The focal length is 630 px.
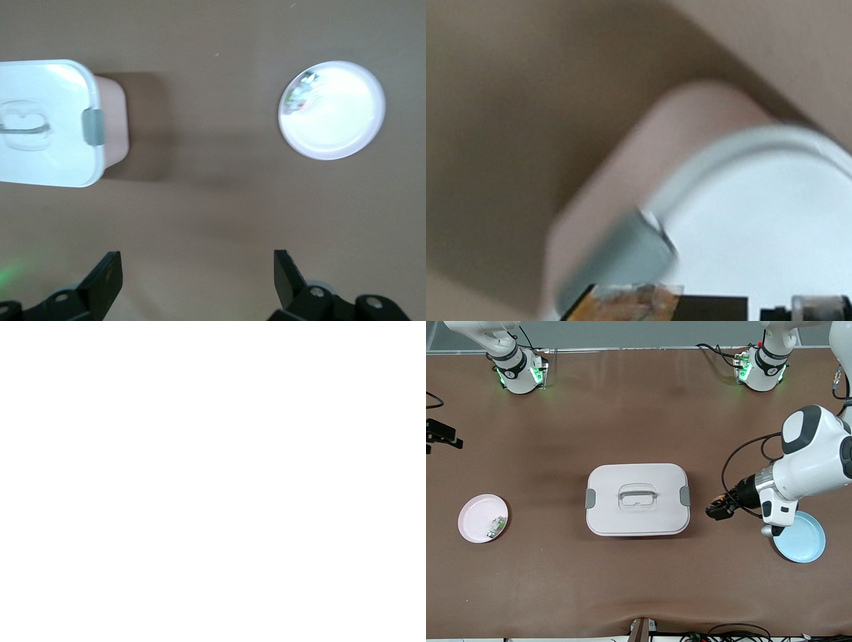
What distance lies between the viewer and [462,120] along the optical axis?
16.88 inches

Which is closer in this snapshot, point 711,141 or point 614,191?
point 711,141

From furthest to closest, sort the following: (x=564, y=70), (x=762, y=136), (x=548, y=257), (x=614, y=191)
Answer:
1. (x=548, y=257)
2. (x=564, y=70)
3. (x=614, y=191)
4. (x=762, y=136)

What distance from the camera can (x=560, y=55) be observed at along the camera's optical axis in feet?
1.37

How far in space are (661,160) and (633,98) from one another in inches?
4.14

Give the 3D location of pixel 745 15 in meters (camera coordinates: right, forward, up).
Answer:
(0.073, 0.422, 0.100)

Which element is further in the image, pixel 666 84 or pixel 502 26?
pixel 666 84

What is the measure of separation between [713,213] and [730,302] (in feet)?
0.52

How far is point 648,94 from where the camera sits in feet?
1.44

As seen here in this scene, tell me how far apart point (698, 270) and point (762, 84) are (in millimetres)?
180

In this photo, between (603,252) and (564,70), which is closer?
(603,252)

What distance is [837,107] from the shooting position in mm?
466

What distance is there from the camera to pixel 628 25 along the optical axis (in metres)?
0.41

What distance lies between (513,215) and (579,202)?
5.1 cm

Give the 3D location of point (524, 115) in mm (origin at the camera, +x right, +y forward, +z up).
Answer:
(-74, 433, 30)

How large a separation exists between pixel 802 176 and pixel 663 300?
170mm

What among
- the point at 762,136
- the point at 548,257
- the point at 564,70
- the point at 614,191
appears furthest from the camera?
the point at 548,257

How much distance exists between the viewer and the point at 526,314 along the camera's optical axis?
1.677 ft

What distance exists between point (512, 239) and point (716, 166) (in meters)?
0.23

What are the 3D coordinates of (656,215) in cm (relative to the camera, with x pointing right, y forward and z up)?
(0.9, 30.6, -2.6)

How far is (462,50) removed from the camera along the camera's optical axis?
1.337ft

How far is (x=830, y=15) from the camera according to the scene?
0.43m

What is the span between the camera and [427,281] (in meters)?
0.48
